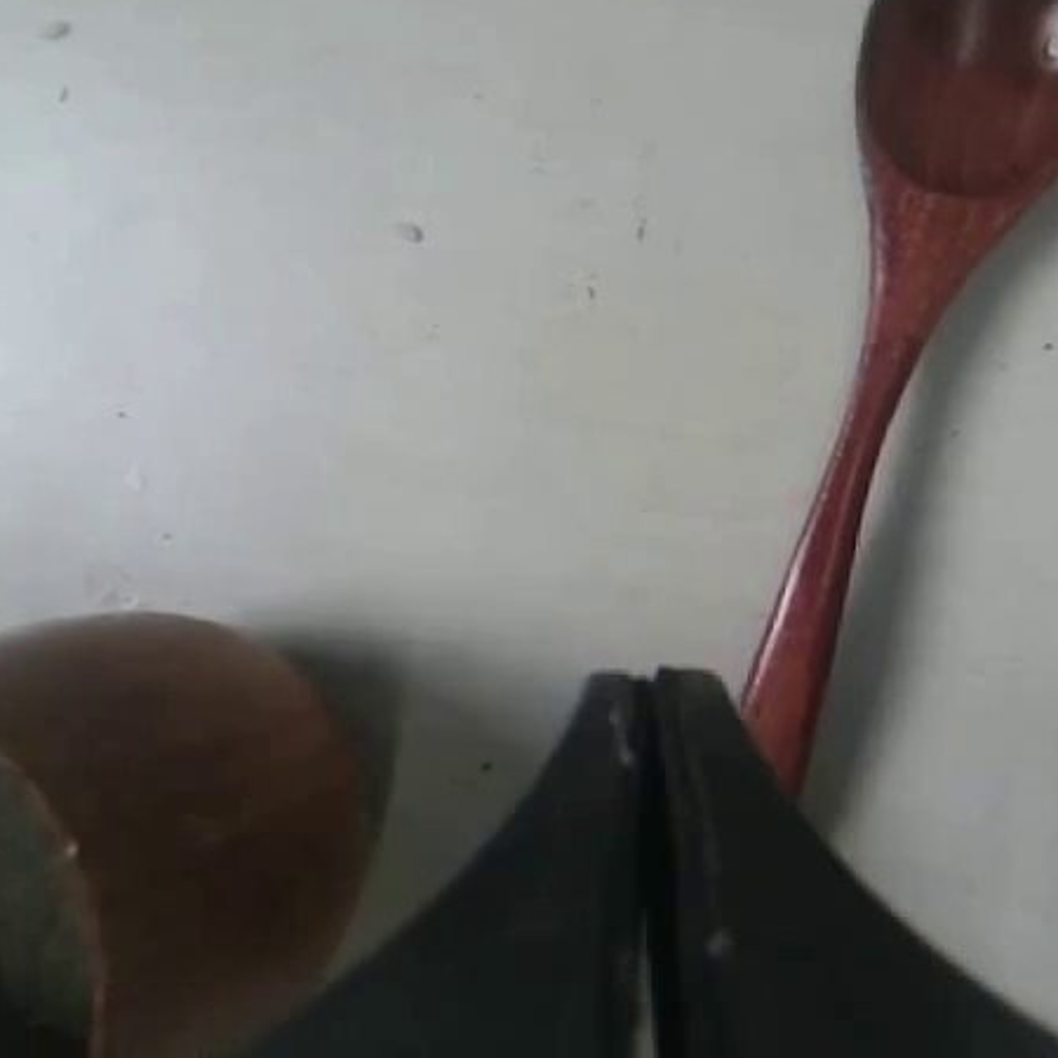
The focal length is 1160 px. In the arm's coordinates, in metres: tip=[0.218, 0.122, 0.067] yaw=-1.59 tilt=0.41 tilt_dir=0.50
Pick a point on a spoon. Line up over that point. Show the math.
Spoon: pixel (998, 24)
Where the gripper would land: (746, 634)
Error right in the picture ≈ 0.038 m
Error up in the picture ≈ 0.098 m
Picture right, in the arm's axes = (cos(yaw), sin(yaw)) = (cos(-1.59), sin(-1.59)) = (-0.019, -1.000)
Picture up, in the arm's axes = (-sin(yaw), cos(yaw)) = (1.000, -0.019)
Move = error right × picture right + error up × picture up = 0.038 × (-0.019, -1.000) + 0.098 × (1.000, -0.019) = (0.097, -0.040) m
Target = tip + move = (0.218, 0.122) + (0.097, -0.040) = (0.315, 0.082) m
Distance to move = √(0.097² + (-0.040)²) = 0.105 m
Already lined up (within 0.02 m)? 0.105 ≥ 0.02, so no
